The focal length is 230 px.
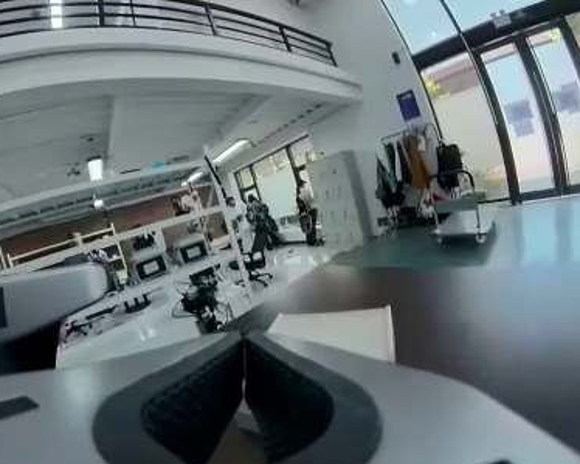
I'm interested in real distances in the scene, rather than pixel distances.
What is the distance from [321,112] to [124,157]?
4.074m

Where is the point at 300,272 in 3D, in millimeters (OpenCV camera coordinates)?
(186, 720, 4219)

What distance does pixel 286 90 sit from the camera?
9.245 ft

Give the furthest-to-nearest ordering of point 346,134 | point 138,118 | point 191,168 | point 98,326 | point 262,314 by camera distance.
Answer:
point 346,134 → point 98,326 → point 138,118 → point 191,168 → point 262,314

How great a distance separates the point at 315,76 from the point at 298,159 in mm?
2611

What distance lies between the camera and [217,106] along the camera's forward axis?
313.1cm

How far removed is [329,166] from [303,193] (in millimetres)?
1162

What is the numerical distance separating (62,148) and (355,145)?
5107 millimetres

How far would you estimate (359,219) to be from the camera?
4.604 metres

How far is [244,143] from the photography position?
14.119ft

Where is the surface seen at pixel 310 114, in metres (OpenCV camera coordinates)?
(0.523, -2.551, 4.795)

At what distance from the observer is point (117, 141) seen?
2.809 meters

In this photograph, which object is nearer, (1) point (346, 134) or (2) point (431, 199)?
(2) point (431, 199)

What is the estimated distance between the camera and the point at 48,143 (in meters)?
1.930

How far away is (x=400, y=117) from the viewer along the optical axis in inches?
149.98

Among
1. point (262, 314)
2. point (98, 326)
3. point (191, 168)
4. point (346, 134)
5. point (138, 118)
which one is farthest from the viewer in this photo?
point (346, 134)

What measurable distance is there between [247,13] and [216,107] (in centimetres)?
155.1

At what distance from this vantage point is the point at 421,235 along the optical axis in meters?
3.528

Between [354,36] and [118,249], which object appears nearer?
[354,36]

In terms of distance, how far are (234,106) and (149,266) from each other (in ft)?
9.309

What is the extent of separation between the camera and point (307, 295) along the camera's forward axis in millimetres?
886

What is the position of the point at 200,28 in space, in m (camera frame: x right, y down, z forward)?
(-1.004, -2.537, 2.151)
